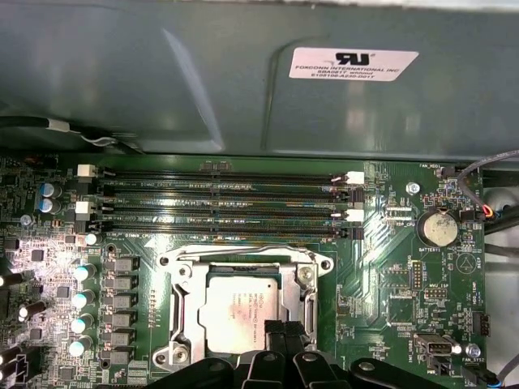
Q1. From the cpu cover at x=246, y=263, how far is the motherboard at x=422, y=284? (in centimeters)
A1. 10.5

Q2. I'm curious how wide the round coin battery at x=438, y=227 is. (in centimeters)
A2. 2.3

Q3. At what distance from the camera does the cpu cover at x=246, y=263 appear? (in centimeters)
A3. 18.1

